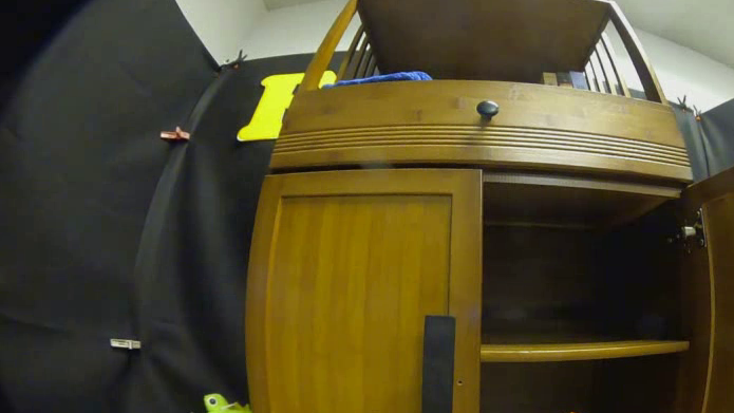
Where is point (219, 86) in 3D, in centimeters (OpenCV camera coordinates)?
(-62.1, -54.9, 118.3)

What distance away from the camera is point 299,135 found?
1.499 ft

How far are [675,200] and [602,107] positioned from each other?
17.4 cm

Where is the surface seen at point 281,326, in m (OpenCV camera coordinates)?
(-0.106, 0.148, 0.359)

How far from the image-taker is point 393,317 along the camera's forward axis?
1.085 ft

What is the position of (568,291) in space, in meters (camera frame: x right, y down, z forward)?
(0.425, 0.200, 0.603)

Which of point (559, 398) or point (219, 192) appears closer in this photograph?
point (559, 398)

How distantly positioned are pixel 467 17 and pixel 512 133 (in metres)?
0.506

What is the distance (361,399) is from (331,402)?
3.8 cm

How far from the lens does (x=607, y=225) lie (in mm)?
516

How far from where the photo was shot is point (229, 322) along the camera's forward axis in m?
0.882

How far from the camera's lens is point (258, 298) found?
375mm

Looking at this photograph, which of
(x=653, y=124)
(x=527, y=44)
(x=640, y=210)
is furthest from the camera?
(x=527, y=44)

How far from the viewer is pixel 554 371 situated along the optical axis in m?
0.560

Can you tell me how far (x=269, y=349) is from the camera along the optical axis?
1.159 feet

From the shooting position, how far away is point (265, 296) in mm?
373

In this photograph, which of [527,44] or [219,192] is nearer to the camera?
[527,44]

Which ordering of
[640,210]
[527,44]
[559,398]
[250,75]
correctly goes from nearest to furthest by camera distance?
[640,210], [559,398], [527,44], [250,75]

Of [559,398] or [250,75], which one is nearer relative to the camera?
[559,398]

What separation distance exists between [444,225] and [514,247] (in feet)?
1.293

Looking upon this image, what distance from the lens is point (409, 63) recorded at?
0.876m

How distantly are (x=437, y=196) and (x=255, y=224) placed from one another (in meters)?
0.226

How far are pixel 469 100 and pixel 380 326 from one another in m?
0.330
